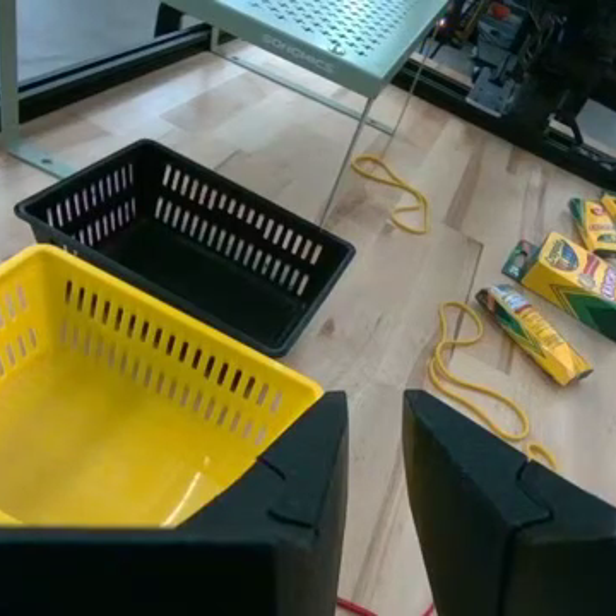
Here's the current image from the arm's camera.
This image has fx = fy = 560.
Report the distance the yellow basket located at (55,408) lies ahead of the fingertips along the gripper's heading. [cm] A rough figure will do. Looks like 13cm.
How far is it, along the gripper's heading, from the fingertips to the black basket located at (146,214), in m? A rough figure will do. Something like 0.26m.
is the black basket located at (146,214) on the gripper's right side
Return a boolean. false
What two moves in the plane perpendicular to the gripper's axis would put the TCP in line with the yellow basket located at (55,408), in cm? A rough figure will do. The in-plane displacement from the gripper axis to the yellow basket located at (55,408) amounts to 14cm left and 8cm down.
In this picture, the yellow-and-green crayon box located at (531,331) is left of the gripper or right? It's right for the yellow-and-green crayon box located at (531,331).
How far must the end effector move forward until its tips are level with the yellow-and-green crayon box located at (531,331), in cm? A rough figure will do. Close to 28cm.
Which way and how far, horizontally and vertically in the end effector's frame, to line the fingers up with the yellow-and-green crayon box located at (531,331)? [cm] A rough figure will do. In gripper coordinates, pointing the fingers straight at the yellow-and-green crayon box located at (531,331) calls for a shift of 14cm right and 9cm down.
